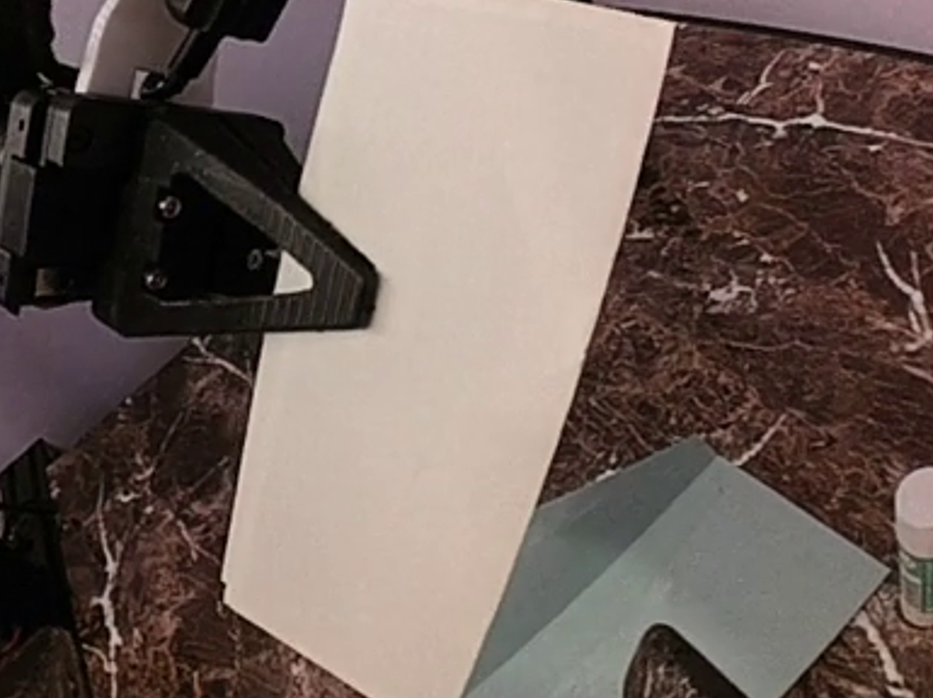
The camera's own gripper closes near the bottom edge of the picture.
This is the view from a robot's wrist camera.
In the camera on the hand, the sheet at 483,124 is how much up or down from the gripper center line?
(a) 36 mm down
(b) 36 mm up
b
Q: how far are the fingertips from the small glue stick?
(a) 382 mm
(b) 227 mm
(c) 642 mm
b
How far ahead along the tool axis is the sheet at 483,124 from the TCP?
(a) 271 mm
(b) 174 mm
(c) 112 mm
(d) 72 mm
c
